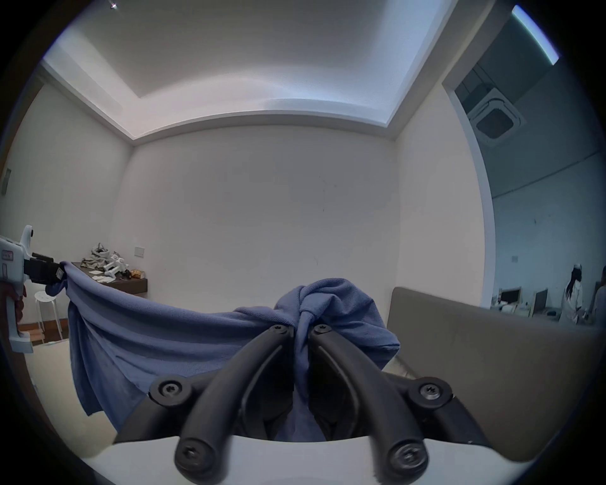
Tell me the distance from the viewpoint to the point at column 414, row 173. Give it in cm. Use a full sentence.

The distance from the camera to the point at column 414, row 173 is 115.6 cm.

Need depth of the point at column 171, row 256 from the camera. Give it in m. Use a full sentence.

Relative to the camera, the point at column 171, row 256 sits at a depth of 1.366 m.

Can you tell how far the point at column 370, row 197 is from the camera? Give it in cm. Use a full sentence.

The z-distance from the camera to the point at column 370, row 197 is 140.6 cm.

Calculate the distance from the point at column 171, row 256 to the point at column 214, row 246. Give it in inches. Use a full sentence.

The point at column 171, row 256 and the point at column 214, row 246 sit about 19.5 in from each other.

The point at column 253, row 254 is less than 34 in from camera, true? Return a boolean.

false

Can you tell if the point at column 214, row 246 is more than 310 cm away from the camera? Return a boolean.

false

